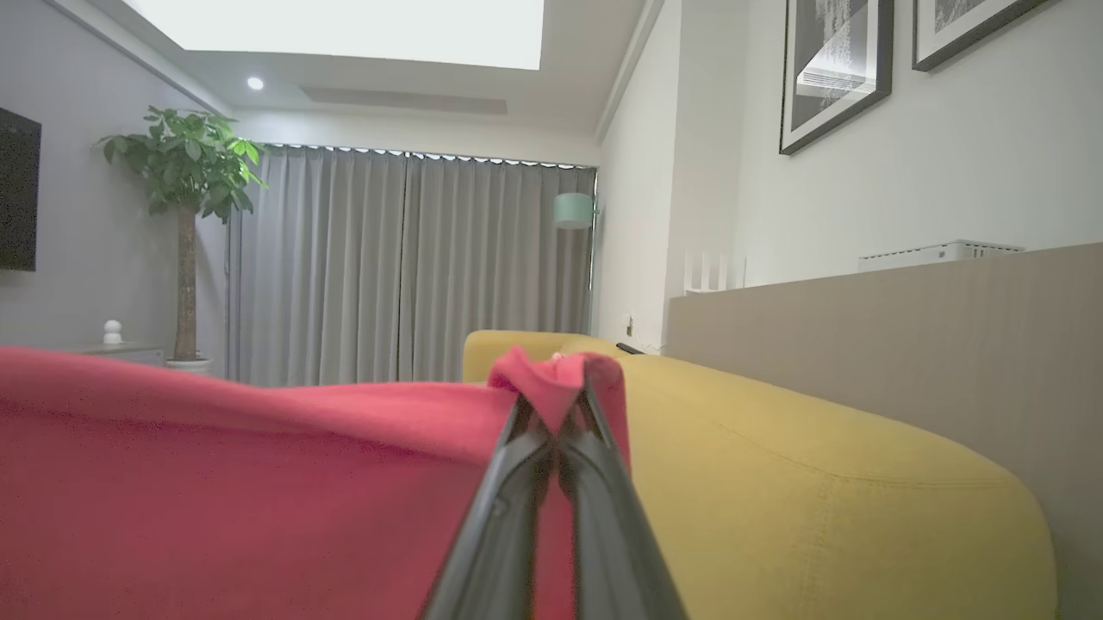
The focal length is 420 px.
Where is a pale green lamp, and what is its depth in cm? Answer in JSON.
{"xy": [573, 211], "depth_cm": 290.5}
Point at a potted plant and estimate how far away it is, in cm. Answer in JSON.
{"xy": [185, 173], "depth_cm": 246.5}
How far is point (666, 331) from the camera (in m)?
1.68
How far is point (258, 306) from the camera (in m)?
3.33
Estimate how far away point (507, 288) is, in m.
3.48
